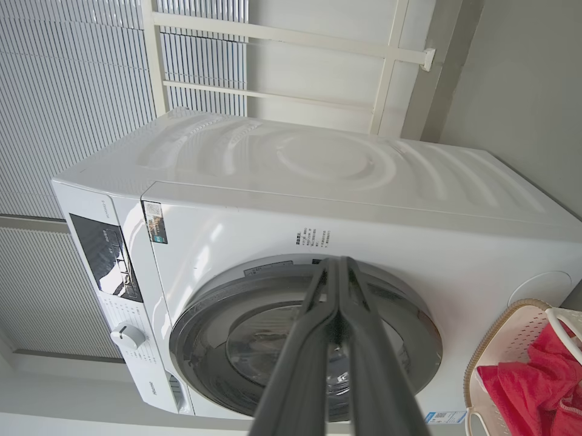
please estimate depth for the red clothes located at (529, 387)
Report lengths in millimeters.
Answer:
374 mm.
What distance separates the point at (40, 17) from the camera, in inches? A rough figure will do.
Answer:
44 in.
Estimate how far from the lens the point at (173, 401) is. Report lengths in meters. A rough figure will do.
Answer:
0.73 m.
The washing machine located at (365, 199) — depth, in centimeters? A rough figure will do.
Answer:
45 cm.
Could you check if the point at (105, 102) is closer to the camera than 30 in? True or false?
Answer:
False.
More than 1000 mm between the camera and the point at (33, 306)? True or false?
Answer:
True.
